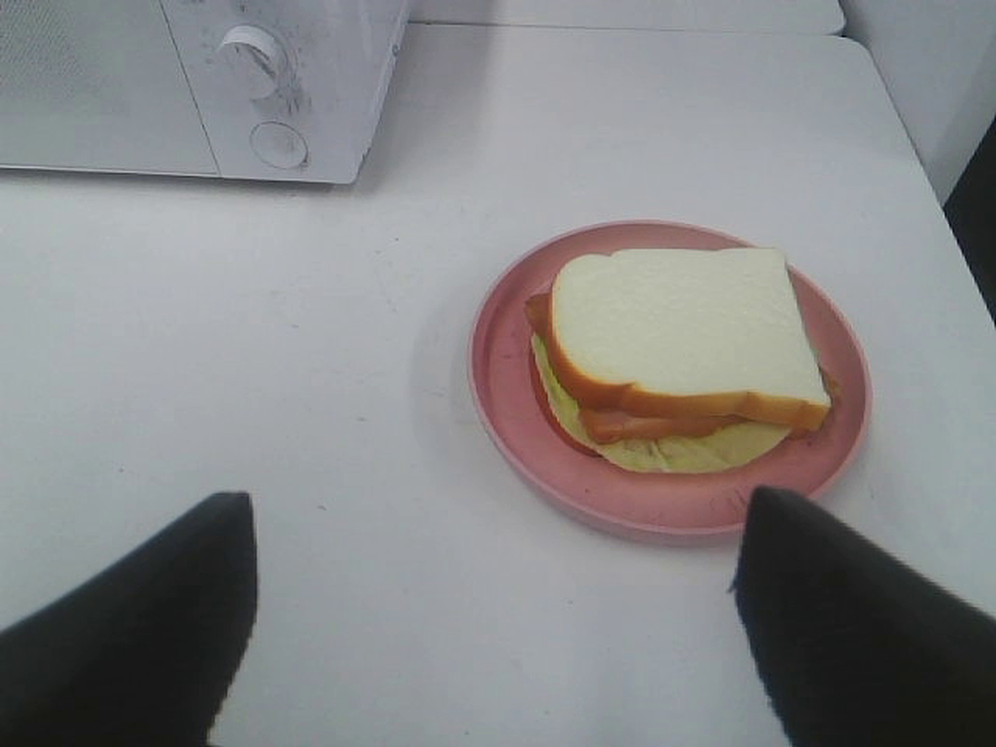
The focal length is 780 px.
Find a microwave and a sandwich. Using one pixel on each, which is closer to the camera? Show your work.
Microwave: at (229, 89), depth ≈ 47.3 cm
Sandwich: at (676, 358), depth ≈ 38.6 cm
Comparison: 38.6 < 47.3
Closer to the camera: sandwich
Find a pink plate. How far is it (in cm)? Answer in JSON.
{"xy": [641, 506], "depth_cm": 38.5}
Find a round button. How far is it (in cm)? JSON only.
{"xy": [274, 140], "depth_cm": 50.0}
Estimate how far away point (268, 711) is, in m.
0.331
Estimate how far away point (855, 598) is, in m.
0.089
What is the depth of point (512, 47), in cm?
67.0
